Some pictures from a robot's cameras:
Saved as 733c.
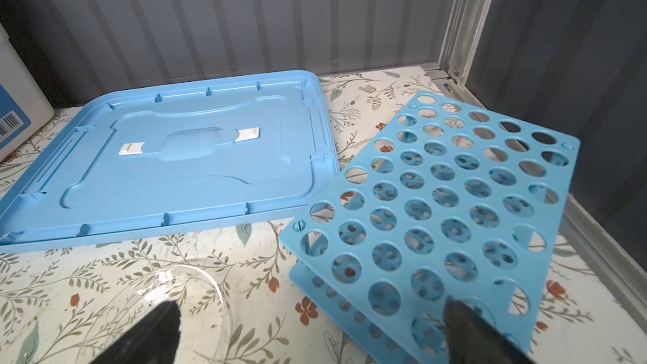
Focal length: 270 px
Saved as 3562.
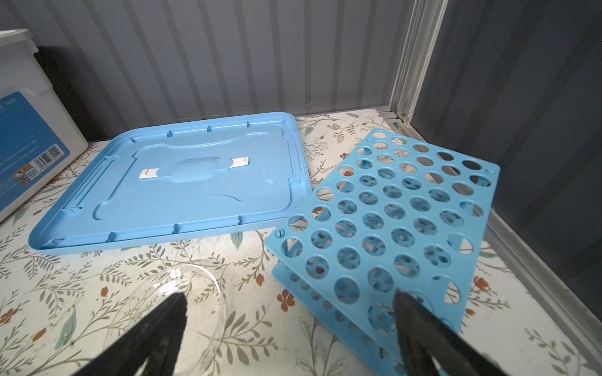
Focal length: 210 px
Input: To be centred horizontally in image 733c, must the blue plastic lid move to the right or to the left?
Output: right
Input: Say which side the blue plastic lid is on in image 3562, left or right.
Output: left
